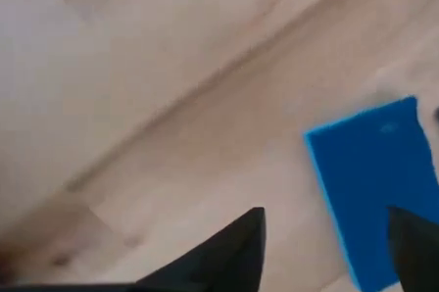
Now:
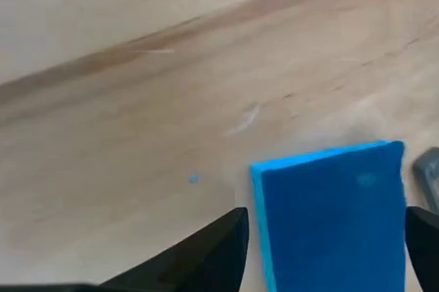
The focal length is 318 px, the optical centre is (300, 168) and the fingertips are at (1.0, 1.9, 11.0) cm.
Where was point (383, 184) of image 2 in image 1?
[405, 133]
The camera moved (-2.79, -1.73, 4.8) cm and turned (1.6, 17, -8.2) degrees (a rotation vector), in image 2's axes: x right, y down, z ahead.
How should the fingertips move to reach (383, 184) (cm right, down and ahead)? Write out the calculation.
Match in image 1: (405, 133)
Lens distortion: small
Without the rotation = (405, 133) rotated by (-1.6, -17, 8.2) degrees = (310, 152)
Parallax in x = 310 - 383 = -73 px
Pixels from centre = 310 - 300 = 10 px
Depth = (focal length · move right - pixels from centre · move ahead) / parallax = (318 · (-2.79) - 10 · 4.8) / (-73) = (-887.22 - 48) / (-73) = -935.22 / (-73) = 12.8 cm
Right of the camera = (x - centre x) · depth / focal length = (383 - 300) · 12.8 / 318 = 3.3 cm
Down from the camera = (y - centre y) · depth / focal length = (184 - 168) · 12.8 / 318 = 0.6 cm
From the fingertips = (right, down, depth) - fingertips = (3.3, 0.6, 12.8) - (1.0, 1.9, 11.0) = (2.3, -1.3, 1.8) cm
Between the fingers? no
